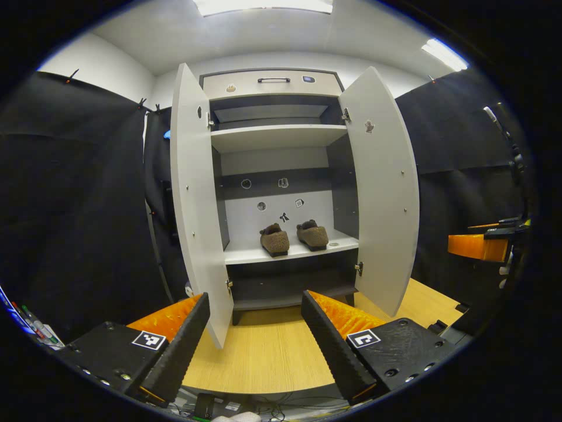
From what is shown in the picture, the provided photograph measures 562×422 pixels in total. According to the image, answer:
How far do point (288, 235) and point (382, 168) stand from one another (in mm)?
526

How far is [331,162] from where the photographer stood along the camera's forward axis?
0.787m

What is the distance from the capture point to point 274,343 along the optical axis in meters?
0.456

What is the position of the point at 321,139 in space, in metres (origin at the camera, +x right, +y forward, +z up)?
(0.162, 0.669, 0.315)

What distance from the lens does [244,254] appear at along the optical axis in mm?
593

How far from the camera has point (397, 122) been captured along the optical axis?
0.317 metres

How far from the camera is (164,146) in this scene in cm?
94.8

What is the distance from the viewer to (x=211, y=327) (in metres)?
0.301

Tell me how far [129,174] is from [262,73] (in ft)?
2.913

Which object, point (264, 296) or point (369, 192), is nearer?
point (369, 192)

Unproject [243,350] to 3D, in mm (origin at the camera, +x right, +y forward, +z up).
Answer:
(-100, 422, -494)

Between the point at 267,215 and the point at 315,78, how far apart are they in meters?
0.673

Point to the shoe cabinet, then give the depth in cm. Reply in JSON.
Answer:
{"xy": [276, 138], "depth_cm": 62.3}

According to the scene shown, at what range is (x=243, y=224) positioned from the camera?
79.5 cm

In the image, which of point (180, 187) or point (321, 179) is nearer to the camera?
point (180, 187)

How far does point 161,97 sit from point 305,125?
1622mm

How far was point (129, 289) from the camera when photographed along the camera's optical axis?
667mm

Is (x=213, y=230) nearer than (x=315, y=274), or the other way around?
(x=213, y=230)
